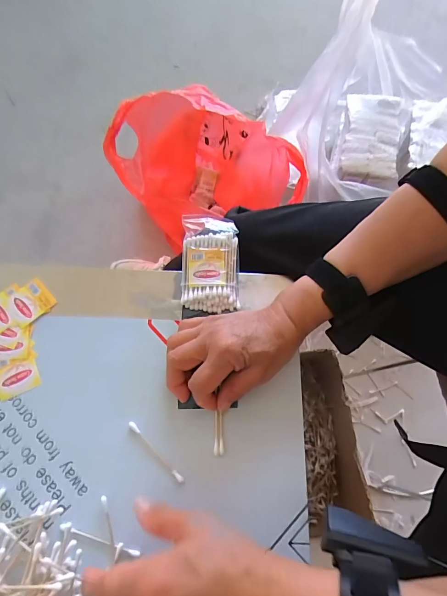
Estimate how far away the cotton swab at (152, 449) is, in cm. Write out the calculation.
Edges: (128, 423), (182, 484)
True size ≈ 7.6 cm
Size in the image = √((182 − 128)² + (484 − 423)²) = 81 px
Focal length ≈ 350 px
Distance from the camera = focal length × true size ÷ size in the image = 350 × 7.6 ÷ 81 = 32.8 cm
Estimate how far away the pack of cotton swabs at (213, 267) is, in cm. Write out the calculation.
Edges: (207, 215), (210, 314)
True size ≈ 11.0 cm
Size in the image = √((210 − 207)² + (314 − 215)²) = 99 px
Distance from the camera = focal length × true size ÷ size in the image = 350 × 11.0 ÷ 99 = 38.9 cm
